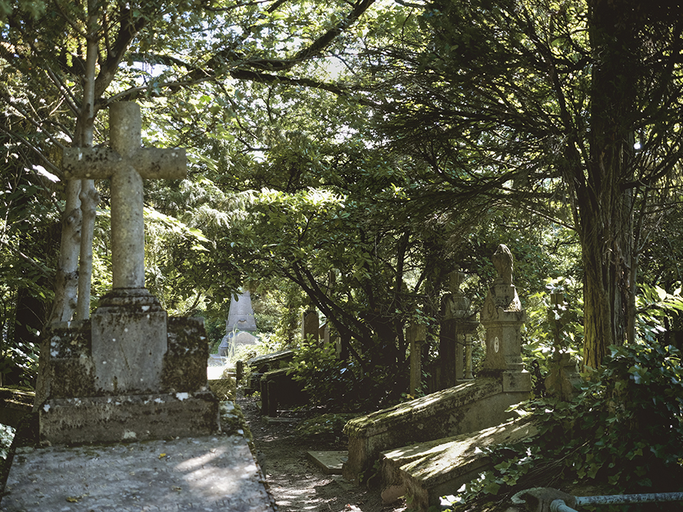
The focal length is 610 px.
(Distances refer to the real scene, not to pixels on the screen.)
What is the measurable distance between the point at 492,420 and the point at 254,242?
4.78m

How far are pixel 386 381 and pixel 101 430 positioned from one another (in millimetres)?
8581

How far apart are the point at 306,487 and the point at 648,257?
6058 millimetres

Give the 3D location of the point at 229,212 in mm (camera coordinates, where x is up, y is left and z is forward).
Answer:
(818, 2093, 11332)

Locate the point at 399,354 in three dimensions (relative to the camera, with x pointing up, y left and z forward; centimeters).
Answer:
(-188, -112, 1158)

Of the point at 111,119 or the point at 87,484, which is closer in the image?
the point at 87,484

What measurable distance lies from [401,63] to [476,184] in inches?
65.0

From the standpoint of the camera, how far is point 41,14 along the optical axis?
457 centimetres

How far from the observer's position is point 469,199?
6.74m

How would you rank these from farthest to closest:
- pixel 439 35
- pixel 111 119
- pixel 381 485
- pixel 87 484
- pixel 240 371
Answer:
pixel 240 371 → pixel 381 485 → pixel 439 35 → pixel 111 119 → pixel 87 484

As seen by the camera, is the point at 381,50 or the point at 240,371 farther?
the point at 240,371

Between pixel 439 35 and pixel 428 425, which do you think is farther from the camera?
pixel 428 425

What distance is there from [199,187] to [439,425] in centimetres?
595

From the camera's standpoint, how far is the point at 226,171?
10.9 meters

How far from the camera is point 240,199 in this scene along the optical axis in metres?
10.4

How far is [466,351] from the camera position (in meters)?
10.7

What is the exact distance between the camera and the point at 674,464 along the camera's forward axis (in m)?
4.74

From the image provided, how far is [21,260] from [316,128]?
16.1ft

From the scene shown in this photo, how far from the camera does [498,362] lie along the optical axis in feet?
25.4

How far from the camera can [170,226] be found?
834cm

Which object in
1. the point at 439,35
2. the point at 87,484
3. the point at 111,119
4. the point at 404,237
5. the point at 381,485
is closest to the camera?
the point at 87,484

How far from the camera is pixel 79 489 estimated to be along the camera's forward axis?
2.82 meters

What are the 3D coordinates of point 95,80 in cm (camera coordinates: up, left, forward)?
(179, 250, 619)
